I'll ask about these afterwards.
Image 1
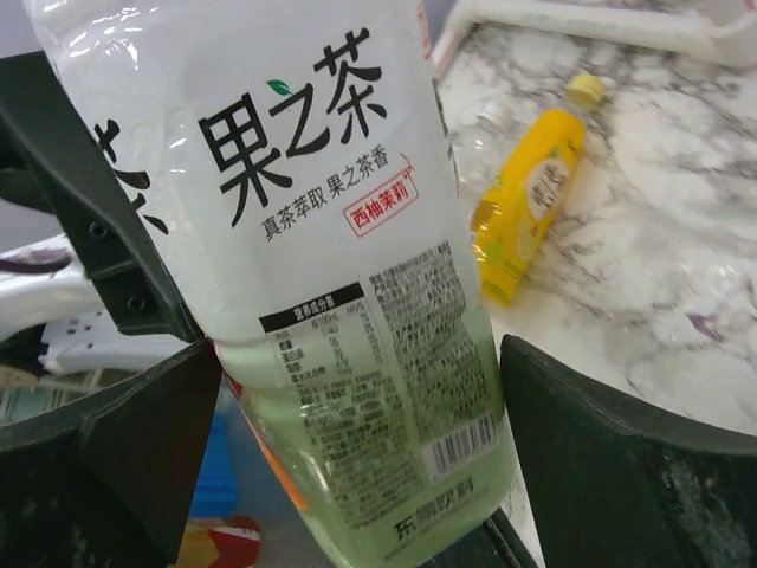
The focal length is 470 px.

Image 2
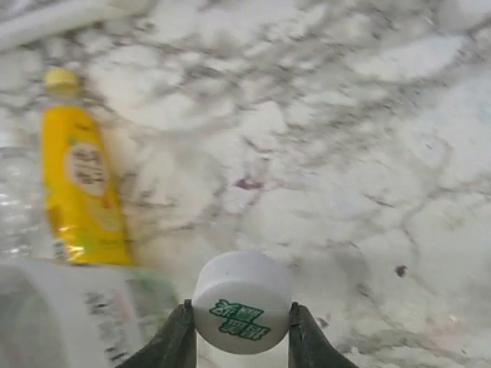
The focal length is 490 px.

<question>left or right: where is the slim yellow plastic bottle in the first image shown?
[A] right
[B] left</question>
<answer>A</answer>
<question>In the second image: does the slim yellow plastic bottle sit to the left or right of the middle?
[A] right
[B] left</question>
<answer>B</answer>
